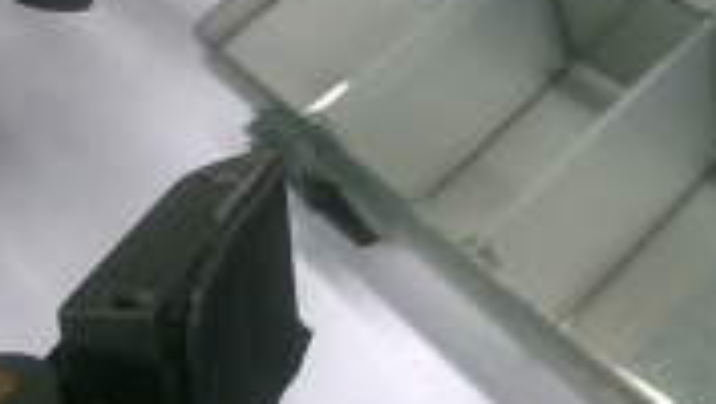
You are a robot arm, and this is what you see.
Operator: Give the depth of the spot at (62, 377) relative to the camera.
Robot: 74 mm
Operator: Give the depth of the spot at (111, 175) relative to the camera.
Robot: 260 mm
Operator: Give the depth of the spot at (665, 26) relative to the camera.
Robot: 169 mm
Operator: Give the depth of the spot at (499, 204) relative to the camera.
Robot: 202 mm
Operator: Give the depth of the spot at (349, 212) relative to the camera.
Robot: 192 mm
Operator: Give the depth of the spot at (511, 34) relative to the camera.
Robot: 197 mm
